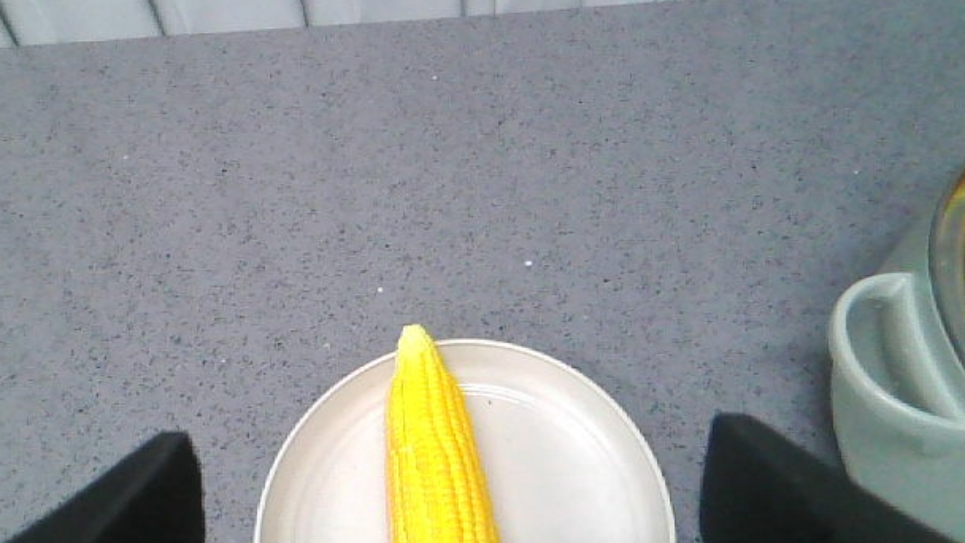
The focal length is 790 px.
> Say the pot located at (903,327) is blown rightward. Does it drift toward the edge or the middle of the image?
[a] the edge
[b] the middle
[a]
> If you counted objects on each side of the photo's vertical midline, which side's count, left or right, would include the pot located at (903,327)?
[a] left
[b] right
[b]
